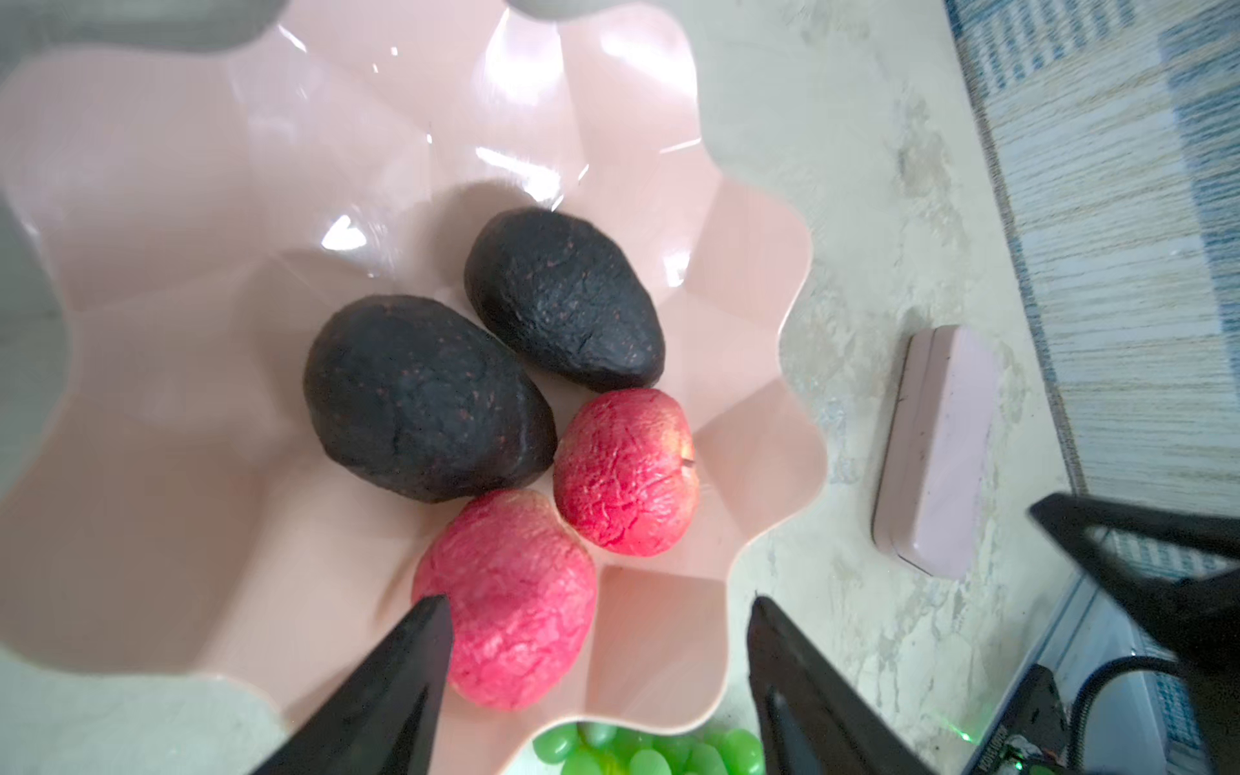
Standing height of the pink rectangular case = 0.032 m
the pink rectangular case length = 0.164 m
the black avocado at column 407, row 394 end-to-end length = 0.079 m
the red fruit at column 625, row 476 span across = 0.052 m
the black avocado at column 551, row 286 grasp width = 0.052 m
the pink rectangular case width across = 0.067 m
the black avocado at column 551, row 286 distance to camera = 0.153 m
